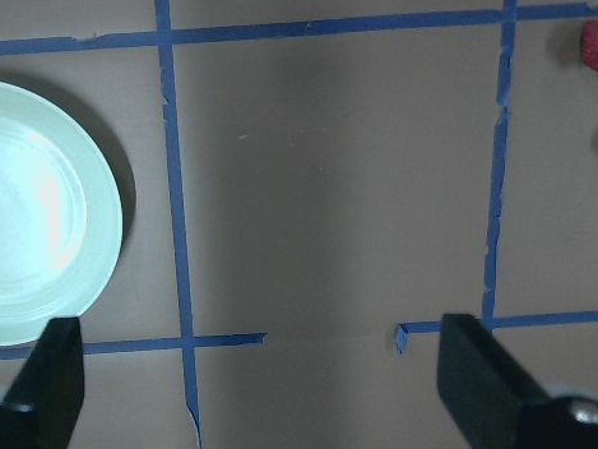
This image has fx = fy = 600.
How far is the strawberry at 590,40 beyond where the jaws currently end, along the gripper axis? The approach-axis offset between the TCP and the strawberry at 590,40 is 26.9 centimeters.
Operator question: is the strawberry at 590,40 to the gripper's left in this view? No
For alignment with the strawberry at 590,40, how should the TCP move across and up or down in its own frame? Aligning the claw with the strawberry at 590,40 in the gripper's own frame takes 23.5 centimeters to the right and 8.5 centimeters up.
